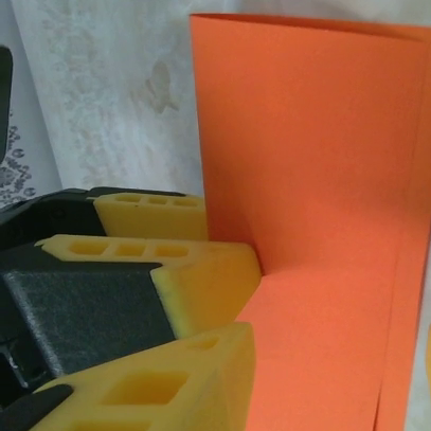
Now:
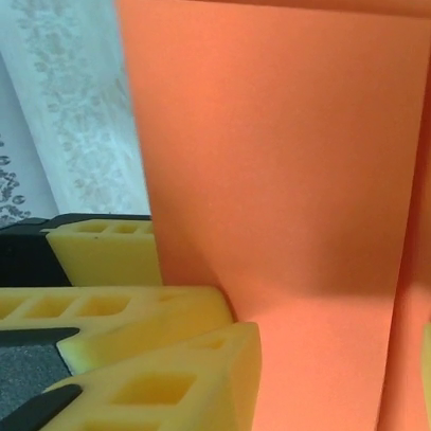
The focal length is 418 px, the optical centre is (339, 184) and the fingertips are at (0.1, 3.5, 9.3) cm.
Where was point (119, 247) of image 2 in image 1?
[155, 213]
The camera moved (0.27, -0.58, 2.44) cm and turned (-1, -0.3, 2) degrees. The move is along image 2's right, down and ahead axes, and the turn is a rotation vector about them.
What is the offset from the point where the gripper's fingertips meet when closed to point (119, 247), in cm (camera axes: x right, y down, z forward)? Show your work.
In image 1: (155, 213)
Lens distortion: small
Corrected for the turn = (155, 213) rotated by (1, 0.3, -2) degrees = (159, 212)
Disparity in x = 159 - 119 = 40 px
Pixels from centre = 159 - 339 = -180 px
Depth = (focal length * move right - pixels from centre * move ahead) / disparity = (418 * 0.27 - (-180) * 2.44) / 40 = (112.86 - (-439.2)) / 40 = 552.06 / 40 = 13.8 cm
Right of the camera = (x - centre x) * depth / focal length = (119 - 339) * 13.8 / 418 = -7.3 cm
Down from the camera = (y - centre y) * depth / focal length = (247 - 184) * 13.8 / 418 = 2.1 cm
Offset = (right, down, depth) - fingertips = (-7.3, 2.1, 13.8) - (0.1, 3.5, 9.3) = (-7.4, -1.4, 4.5) cm
Would the fingertips close on that exact spot? no
